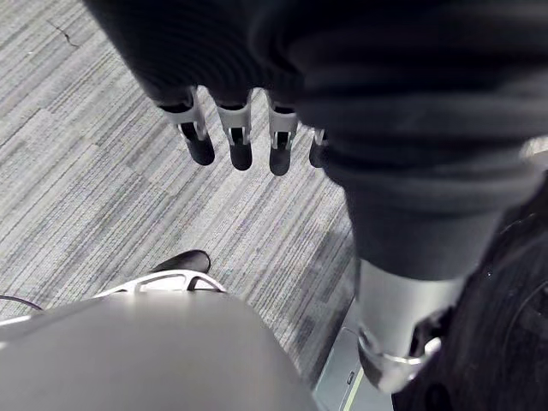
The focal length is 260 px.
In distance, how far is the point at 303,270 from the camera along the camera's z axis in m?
0.59

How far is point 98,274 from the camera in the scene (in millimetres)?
495

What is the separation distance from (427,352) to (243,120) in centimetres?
15.1

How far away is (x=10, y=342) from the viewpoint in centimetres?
13.9

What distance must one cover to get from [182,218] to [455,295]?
52.9 cm

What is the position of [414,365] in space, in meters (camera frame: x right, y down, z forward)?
(0.064, 0.072, 0.123)

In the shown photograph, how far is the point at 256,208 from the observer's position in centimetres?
58.1

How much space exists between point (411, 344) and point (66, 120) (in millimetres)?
665

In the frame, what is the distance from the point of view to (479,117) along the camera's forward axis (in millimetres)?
43

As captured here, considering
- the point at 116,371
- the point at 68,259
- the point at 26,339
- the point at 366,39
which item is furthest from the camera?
the point at 68,259

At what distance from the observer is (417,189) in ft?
0.18

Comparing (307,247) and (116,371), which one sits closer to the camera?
(116,371)

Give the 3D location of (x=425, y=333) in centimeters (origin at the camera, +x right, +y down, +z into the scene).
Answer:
(5.6, 4.7, 10.0)

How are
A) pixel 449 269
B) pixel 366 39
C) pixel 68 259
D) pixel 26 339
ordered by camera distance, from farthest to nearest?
pixel 68 259 → pixel 26 339 → pixel 449 269 → pixel 366 39

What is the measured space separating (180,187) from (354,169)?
53.8 cm

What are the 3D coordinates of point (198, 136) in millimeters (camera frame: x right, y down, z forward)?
(-48, -45, 153)

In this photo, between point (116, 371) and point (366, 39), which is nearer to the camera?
point (366, 39)

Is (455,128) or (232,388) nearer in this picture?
(455,128)

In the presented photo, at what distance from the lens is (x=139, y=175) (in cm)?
53.0

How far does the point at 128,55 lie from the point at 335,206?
581 mm

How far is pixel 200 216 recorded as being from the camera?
55.0 cm

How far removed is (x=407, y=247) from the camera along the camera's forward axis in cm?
6.4

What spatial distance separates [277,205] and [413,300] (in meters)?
0.52
